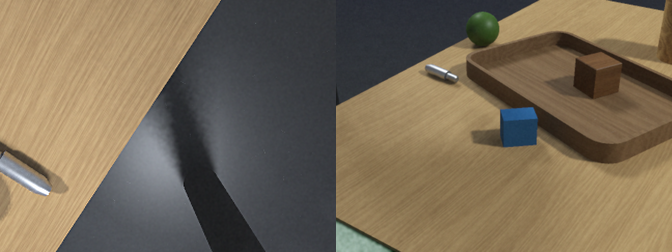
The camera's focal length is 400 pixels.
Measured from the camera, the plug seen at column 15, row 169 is 0.210 m away.
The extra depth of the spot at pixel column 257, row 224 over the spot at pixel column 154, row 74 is 0.902 m.
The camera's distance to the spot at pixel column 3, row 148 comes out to 0.217 m.
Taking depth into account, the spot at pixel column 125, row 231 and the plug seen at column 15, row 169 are 0.891 m apart.
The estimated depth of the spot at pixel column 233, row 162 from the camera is 1.044 m.
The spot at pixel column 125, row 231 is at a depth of 1.060 m.
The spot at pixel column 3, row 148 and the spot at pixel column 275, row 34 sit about 0.834 m from each other.
